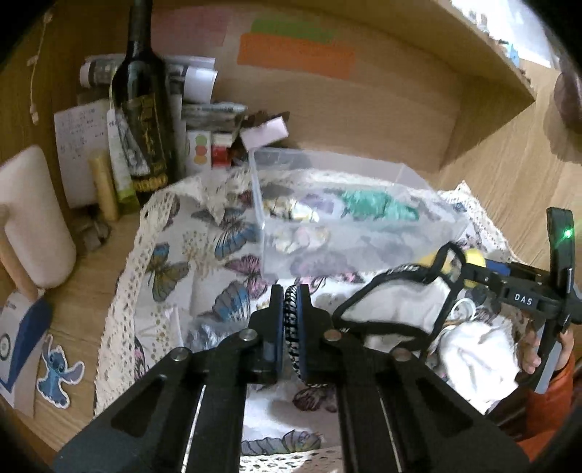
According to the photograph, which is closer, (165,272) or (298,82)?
(165,272)

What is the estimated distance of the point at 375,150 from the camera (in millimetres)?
442

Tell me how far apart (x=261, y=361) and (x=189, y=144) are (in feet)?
0.960

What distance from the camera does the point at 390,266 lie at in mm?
242

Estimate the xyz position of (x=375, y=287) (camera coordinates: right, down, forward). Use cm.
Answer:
(7.2, 4.4, 17.7)

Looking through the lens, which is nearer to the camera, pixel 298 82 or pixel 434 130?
pixel 298 82

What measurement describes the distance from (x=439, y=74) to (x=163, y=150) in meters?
0.559

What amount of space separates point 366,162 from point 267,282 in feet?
0.766

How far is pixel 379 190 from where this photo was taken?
1.270ft

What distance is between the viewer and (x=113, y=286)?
0.175m

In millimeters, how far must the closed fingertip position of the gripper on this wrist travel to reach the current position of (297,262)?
69

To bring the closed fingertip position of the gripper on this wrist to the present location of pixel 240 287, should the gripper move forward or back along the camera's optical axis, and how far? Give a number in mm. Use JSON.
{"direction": "forward", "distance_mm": 62}

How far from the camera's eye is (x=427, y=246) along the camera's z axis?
232 millimetres

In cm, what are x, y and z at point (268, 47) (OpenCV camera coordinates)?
(-3.8, -32.2, 28.2)

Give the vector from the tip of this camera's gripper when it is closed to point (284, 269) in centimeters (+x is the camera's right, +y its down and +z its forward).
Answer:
(-0.5, -0.4, 7.2)

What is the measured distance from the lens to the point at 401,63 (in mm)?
310

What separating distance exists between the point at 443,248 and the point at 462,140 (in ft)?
1.404

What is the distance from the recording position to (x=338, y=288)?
0.696ft

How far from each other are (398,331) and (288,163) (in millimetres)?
250

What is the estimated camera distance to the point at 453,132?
41.1cm

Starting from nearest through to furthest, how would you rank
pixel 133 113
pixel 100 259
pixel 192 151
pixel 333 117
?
pixel 133 113 → pixel 100 259 → pixel 192 151 → pixel 333 117

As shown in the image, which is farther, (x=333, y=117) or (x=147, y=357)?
(x=333, y=117)

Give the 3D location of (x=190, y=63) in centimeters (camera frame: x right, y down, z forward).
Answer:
(-12.2, -21.0, 19.2)

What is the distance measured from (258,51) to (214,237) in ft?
1.056

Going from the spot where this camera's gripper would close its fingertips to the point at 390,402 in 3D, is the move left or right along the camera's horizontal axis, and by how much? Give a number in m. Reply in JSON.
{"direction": "right", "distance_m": 0.031}

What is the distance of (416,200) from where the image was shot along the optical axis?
0.308 m

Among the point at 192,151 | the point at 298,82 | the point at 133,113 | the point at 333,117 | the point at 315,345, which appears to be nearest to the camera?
the point at 315,345
